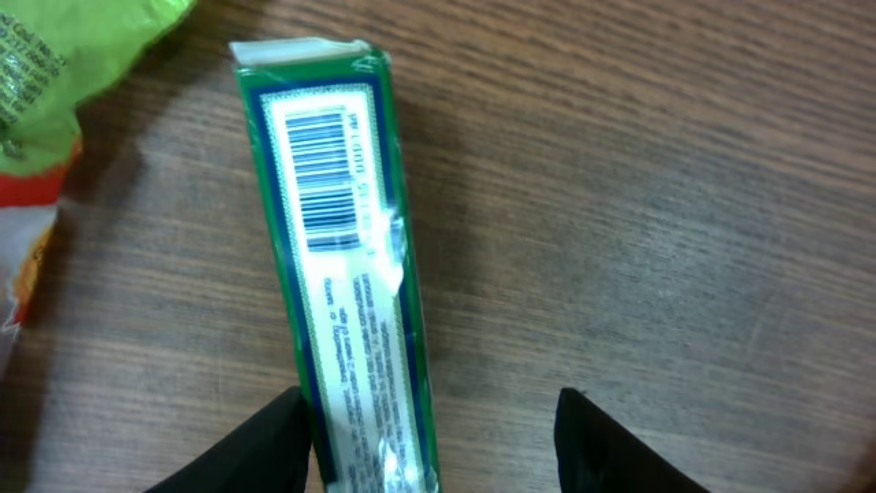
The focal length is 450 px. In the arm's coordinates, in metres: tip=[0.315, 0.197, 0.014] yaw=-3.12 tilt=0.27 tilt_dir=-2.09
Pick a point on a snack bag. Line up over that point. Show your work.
Snack bag: pixel (74, 41)
Going straight down, the gripper lands at: (432, 408)
Gap right in the picture ≈ -0.064 m
Gap up in the picture ≈ 0.072 m
Picture right, in the arm's axes = (cos(yaw), sin(yaw)) = (cos(-3.12), sin(-3.12)) = (-1.000, -0.022)
Picture up, in the arm's axes = (-sin(yaw), cos(yaw)) = (0.022, -1.000)
Move = gap right * picture right + gap up * picture up = -0.064 * (-1.000, -0.022) + 0.072 * (0.022, -1.000) = (0.066, -0.071) m
New position = tip + move = (0.315, 0.197) + (0.066, -0.071) = (0.381, 0.126) m
Distance to move = sqrt(0.066^2 + (-0.071)^2) = 0.097 m
Lined up before moving (within 0.02 m)? 0.097 >= 0.02, so no
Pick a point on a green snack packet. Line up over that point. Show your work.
Green snack packet: pixel (315, 81)
Going straight down, the gripper lands at: (432, 408)
Gap right in the picture ≈ -0.021 m
Gap up in the picture ≈ 0.064 m
Picture right, in the arm's axes = (cos(yaw), sin(yaw)) = (cos(-3.12), sin(-3.12)) = (-1.000, -0.022)
Picture up, in the arm's axes = (-sin(yaw), cos(yaw)) = (0.022, -1.000)
Move = gap right * picture right + gap up * picture up = -0.021 * (-1.000, -0.022) + 0.064 * (0.022, -1.000) = (0.022, -0.064) m
New position = tip + move = (0.315, 0.197) + (0.022, -0.064) = (0.337, 0.133) m
Distance to move = sqrt(0.022^2 + (-0.064)^2) = 0.068 m
Lined up before moving (within 0.02 m)? 0.068 >= 0.02, so no
